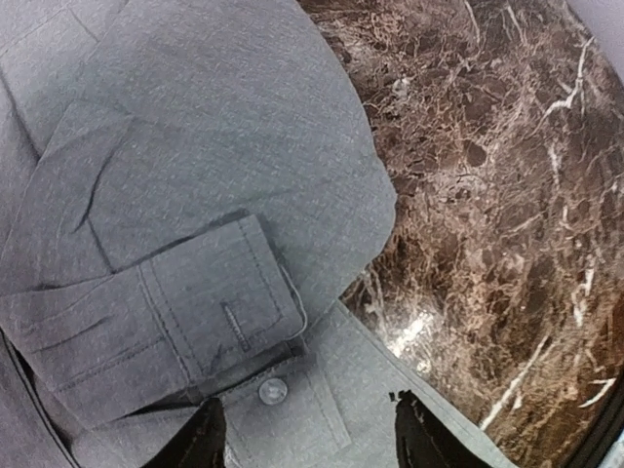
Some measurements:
(1) What's the distance between the gripper's fingertips and the doubled-over sleeve cuff at [118, 341]?
(a) 25.7 centimeters
(b) 7.9 centimeters
(c) 4.4 centimeters
(d) 14.2 centimeters
Solution: (b) 7.9 centimeters
(2) Sighting down the gripper, is the grey cloth at [198, 194] within 2.9 centimeters of that line?
(a) Yes
(b) No
Solution: (b) No
(3) Measured only along the gripper's pointing direction, how far away from the fingertips is the grey cloth at [198, 194]?
(a) 5.9 centimeters
(b) 12.8 centimeters
Solution: (a) 5.9 centimeters
